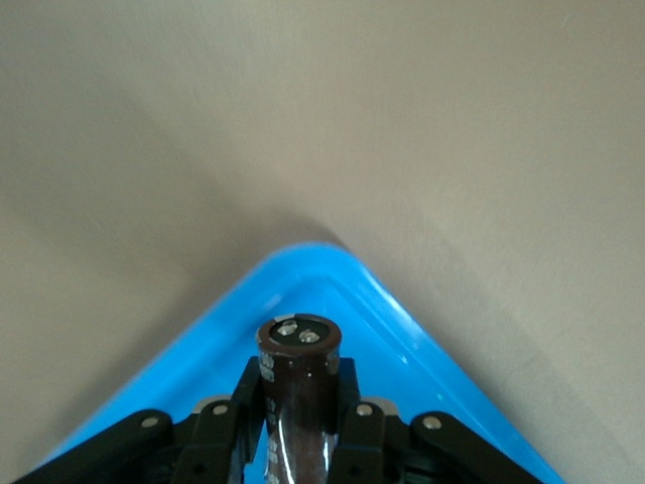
**Question:** what is distance of the dark brown cylindrical capacitor at (299, 394) to the camera
A rough figure will do. Don't use digits.
**Answer:** Five inches.

**Question:** What's the straight distance from the surface at (573, 326) over to the dark brown cylindrical capacitor at (299, 394)? A rough figure will do. Don't use digits.
**Answer:** Seven inches.

**Question:** Could you work out the distance between the surface at (136, 38) and the surface at (329, 462)? A rough figure will do. Don't use digits.
**Answer:** Eight inches.

**Question:** Report the depth value at the surface at (15, 160). A rough figure will do. Don't use digits.
**Answer:** Eight inches.

**Question:** The surface at (329, 462) and the surface at (136, 38): which of them is farther from the lens?
**Answer:** The surface at (136, 38).

**Question:** Now find how far the surface at (229, 29) is from the surface at (15, 160). A rough figure will do. Don't use digits.
**Answer:** Five inches.

**Question:** Which is closer to the camera if you compare the surface at (229, 29) and the surface at (91, 461)?
**Answer:** The surface at (91, 461).

**Question:** What's the depth to the surface at (573, 326)? A rough figure will do. Don't use digits.
**Answer:** Nine inches.

